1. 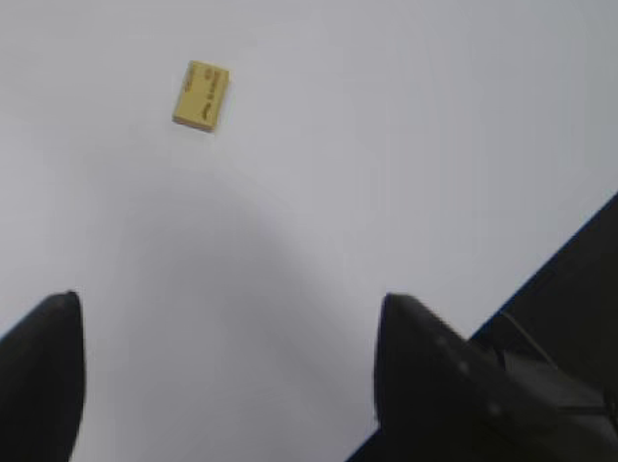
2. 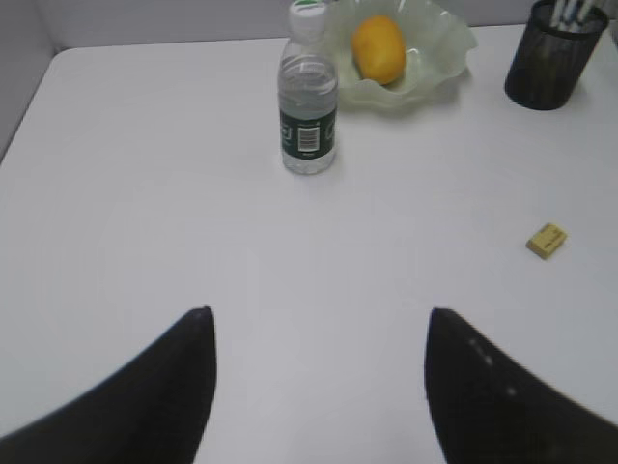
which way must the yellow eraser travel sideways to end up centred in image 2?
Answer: Left.
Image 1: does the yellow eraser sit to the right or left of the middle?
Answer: Left.
